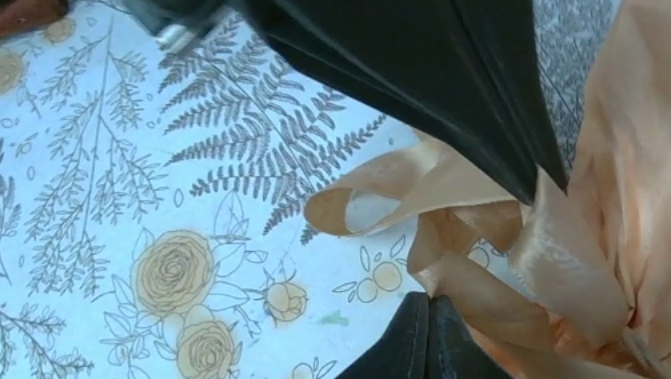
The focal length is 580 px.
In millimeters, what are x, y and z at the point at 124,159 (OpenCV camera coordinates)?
(-100, -14, 303)

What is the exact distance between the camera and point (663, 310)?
148 mm

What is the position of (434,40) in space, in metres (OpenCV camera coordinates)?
(0.017, -0.025, 0.099)

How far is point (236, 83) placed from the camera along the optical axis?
0.976 ft

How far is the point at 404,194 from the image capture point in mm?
228

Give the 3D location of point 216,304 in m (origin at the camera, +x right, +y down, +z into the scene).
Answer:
(-0.049, 0.049, 0.253)

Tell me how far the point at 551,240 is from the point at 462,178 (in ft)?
0.24

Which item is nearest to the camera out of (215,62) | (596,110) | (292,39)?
(292,39)

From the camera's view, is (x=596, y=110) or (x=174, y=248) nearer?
(x=596, y=110)

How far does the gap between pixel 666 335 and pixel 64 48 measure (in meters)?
0.33

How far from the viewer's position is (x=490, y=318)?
0.15 metres

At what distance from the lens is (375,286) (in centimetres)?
23.0

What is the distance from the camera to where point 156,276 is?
269 millimetres

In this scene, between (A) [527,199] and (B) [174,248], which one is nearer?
(A) [527,199]

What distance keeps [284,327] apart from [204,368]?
38mm

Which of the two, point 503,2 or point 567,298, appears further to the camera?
point 567,298

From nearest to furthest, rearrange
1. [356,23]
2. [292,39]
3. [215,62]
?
[356,23], [292,39], [215,62]

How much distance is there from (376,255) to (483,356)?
0.14 meters

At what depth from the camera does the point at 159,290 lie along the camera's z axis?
266mm

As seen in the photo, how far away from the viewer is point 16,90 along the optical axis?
13.74 inches

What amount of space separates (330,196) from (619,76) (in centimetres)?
12.3

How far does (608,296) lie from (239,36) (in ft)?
0.76

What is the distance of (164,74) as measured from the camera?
31.6 centimetres
